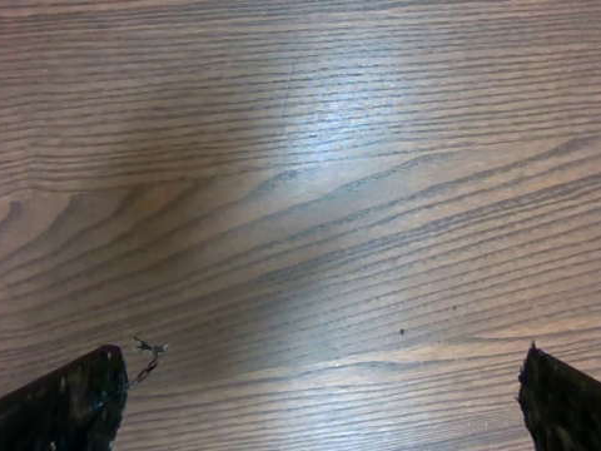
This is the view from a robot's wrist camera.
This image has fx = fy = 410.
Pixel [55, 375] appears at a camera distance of 3.1 inches.
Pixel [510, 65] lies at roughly 9.1 inches from the camera.
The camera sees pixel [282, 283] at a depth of 9.6 inches.
